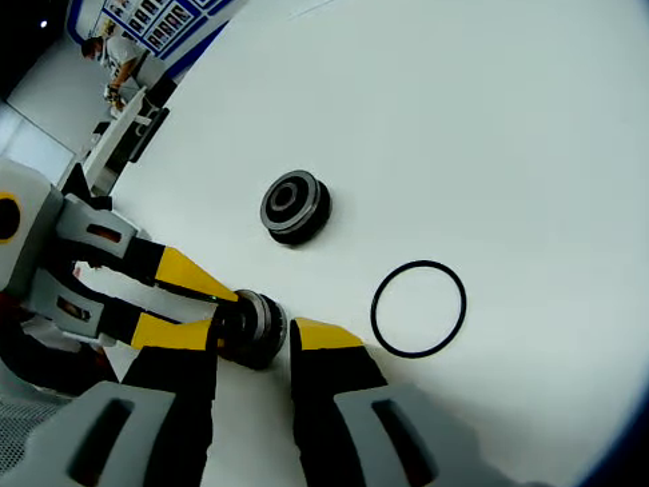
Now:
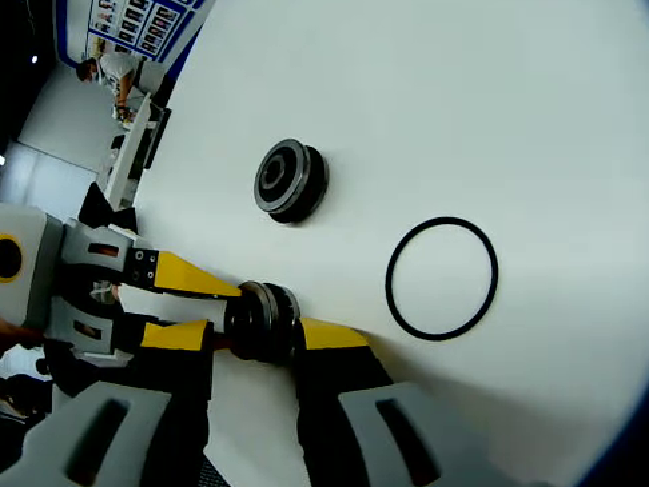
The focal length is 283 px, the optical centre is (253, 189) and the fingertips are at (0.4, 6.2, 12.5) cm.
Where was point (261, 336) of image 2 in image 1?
[251, 340]
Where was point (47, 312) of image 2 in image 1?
[29, 282]
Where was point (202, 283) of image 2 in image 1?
[203, 284]
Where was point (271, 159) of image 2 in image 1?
[283, 184]
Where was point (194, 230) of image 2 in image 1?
[180, 232]
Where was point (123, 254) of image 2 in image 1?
[126, 241]
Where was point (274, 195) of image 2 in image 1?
[281, 217]
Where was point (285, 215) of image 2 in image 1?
[287, 236]
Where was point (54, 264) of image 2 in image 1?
[45, 235]
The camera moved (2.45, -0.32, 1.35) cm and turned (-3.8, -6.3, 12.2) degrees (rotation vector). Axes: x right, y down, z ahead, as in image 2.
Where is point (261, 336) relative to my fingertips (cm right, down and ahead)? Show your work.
Match in image 1: (251, 340)
Lens distortion: significant, but it mostly cancels in the depth
Corrected for the turn = (251, 340) rotated by (3.8, 6.3, -12.2) degrees = (311, 312)
Disparity in x = 311 - 261 = 50 px
Pixels from centre = 311 - 253 = 58 px
Depth = (focal length * move right - pixels from centre * move ahead) / disparity = (283 * 2.45 - 58 * 1.35) / 50 = (693.35 - 78.3) / 50 = 615.05 / 50 = 12.3 cm
Right of the camera: about 0.4 cm
Down from the camera: about 7.0 cm
Offset = (right, down, depth) - fingertips = (0.4, 7.0, 12.3) - (0.4, 6.2, 12.5) = (0.0, 0.8, -0.2) cm
Between the fingers? yes
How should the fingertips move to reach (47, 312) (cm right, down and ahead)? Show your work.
Match in image 1: (29, 282)
Lens distortion: too large to triangulate
Depth by eye: about 13.4 cm
Right of the camera: about -13.4 cm
Down from the camera: about 8.0 cm
Offset = (right, down, depth) - fingertips = (-13.4, 8.0, 13.4) - (0.4, 6.2, 12.5) = (-13.8, 1.8, 0.9) cm
Between the fingers? no
